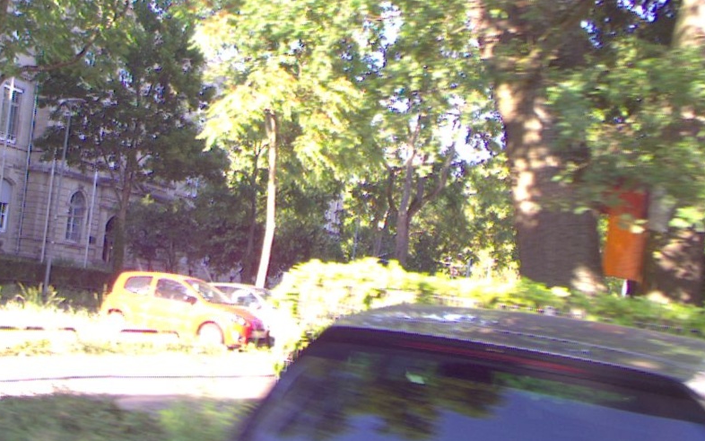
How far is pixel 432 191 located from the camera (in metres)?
38.5

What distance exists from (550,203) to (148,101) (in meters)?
26.6

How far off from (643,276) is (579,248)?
2.33 m

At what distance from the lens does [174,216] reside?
45.3 metres

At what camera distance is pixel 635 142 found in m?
9.89

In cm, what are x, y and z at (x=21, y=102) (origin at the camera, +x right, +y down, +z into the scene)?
(-1843, -634, 4753)

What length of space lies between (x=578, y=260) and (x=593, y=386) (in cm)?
940

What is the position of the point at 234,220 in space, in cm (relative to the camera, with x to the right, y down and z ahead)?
(-640, 1, 4685)

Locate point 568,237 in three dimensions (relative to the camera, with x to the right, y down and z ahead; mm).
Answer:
(2559, 227, 11408)

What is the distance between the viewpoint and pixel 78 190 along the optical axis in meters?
49.6

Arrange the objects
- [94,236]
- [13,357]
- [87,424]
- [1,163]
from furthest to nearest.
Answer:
1. [94,236]
2. [1,163]
3. [13,357]
4. [87,424]

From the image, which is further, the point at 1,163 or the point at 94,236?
the point at 94,236

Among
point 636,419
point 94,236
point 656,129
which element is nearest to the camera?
point 636,419

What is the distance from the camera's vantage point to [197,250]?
45.6 m

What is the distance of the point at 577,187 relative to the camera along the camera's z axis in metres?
9.47

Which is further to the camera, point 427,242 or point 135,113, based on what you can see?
point 427,242

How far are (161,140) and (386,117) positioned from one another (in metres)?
24.8

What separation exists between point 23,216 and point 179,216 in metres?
9.62

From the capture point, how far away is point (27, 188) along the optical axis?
47.8 metres

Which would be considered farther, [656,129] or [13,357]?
[13,357]

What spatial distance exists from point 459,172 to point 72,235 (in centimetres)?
2228

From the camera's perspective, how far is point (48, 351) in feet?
40.3

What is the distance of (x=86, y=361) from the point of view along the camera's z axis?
12092mm
